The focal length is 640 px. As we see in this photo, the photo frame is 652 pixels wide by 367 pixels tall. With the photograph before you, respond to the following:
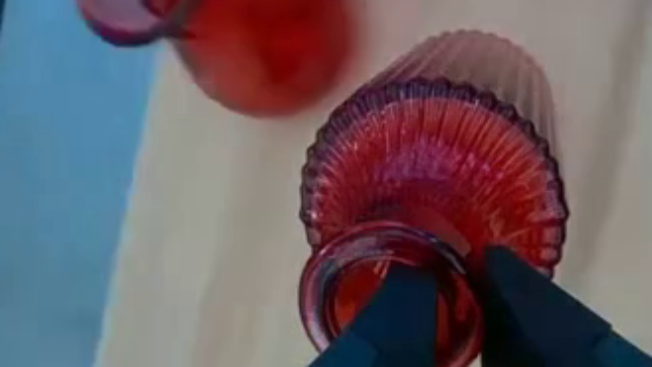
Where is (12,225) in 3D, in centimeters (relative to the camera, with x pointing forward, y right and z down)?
(166.2, -76.3, 10.1)

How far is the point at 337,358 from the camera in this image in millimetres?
68

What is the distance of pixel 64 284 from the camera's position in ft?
5.25

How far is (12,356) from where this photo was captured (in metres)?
1.66

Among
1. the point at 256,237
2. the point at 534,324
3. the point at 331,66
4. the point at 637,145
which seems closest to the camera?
the point at 534,324

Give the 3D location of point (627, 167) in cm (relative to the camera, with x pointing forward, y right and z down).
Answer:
(35.3, 17.4, -0.9)

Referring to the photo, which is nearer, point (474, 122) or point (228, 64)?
point (474, 122)

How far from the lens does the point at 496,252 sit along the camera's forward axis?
100 millimetres

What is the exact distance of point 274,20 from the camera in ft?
0.73

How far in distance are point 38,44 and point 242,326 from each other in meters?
1.56

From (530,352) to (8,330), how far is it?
1.81 m

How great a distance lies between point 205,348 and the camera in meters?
0.29

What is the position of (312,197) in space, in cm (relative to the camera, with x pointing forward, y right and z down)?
(11.6, -0.2, 0.2)

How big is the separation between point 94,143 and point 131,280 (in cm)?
134.3

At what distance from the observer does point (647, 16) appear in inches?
13.71

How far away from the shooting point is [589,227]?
36.2cm

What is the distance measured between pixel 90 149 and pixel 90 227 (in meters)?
0.18

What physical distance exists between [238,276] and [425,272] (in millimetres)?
200

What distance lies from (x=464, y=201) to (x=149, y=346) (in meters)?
0.23

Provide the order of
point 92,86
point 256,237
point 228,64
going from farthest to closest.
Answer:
point 92,86 > point 256,237 > point 228,64

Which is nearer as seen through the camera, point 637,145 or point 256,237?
point 256,237

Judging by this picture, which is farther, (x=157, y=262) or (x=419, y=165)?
(x=157, y=262)

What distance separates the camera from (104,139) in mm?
1553
